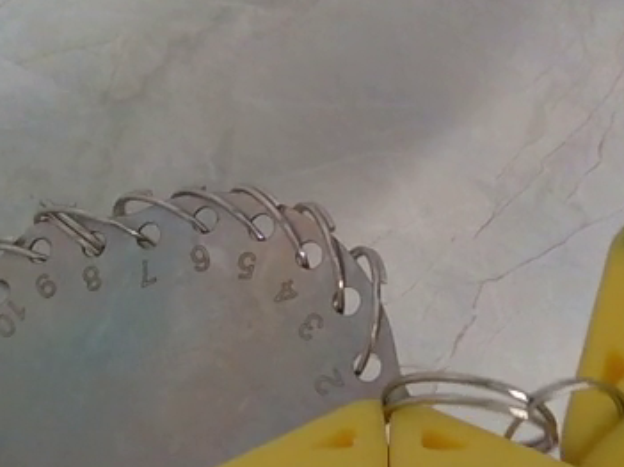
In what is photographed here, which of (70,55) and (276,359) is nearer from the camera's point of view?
(276,359)

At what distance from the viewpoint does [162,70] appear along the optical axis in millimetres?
205

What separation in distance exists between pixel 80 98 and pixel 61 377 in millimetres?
90

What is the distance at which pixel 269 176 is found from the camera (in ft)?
0.683

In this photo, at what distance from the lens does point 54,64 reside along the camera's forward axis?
0.192 metres

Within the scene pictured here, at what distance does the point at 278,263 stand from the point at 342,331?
0.051 ft

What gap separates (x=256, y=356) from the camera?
0.392 feet

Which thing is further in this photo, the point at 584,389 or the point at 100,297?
the point at 100,297

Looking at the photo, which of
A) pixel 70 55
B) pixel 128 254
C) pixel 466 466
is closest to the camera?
pixel 466 466

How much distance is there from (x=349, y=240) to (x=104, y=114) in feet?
0.258

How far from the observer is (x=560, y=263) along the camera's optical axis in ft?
0.809

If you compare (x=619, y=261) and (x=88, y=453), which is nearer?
(x=619, y=261)

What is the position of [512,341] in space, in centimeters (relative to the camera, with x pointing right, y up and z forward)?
(6.6, -3.5, 22.6)

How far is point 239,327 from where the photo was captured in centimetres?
12.1

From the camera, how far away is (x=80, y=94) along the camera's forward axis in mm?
193

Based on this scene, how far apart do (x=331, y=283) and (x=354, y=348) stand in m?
0.011

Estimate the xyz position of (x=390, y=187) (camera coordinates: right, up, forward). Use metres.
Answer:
(0.026, 0.015, 0.226)

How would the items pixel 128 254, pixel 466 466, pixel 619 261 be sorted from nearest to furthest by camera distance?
pixel 466 466 < pixel 619 261 < pixel 128 254

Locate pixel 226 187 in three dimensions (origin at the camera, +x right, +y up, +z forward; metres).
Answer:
(-0.024, 0.013, 0.202)

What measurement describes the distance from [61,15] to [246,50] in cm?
5.4

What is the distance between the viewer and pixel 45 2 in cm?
19.6

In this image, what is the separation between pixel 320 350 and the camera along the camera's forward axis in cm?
11.7
